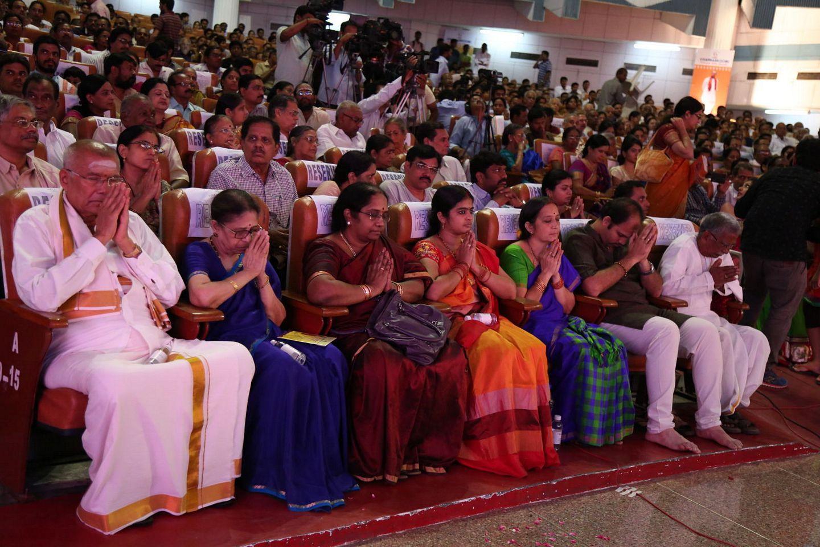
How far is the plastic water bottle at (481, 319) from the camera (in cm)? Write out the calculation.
Opposite edges: (465, 315), (496, 322)
Actual size: about 14.1 cm
Apparent size = sqrt((496 - 465)^2 + (322 - 315)^2) = 32 px
Focal length: about 760 px
Depth = focal length * actual size / apparent size = 760 * 14.1 / 32 = 334.9 cm
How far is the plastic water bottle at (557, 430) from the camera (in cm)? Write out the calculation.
Opposite edges: (557, 414), (557, 450)
Actual size: about 15.5 cm
Apparent size = 450 - 414 = 36 px
Depth = focal length * actual size / apparent size = 760 * 15.5 / 36 = 327.2 cm
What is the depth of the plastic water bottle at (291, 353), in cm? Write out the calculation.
Opposite edges: (272, 339), (305, 363)
Actual size: about 13.9 cm
Apparent size = sqrt((305 - 272)^2 + (363 - 339)^2) = 41 px
Depth = focal length * actual size / apparent size = 760 * 13.9 / 41 = 257.7 cm
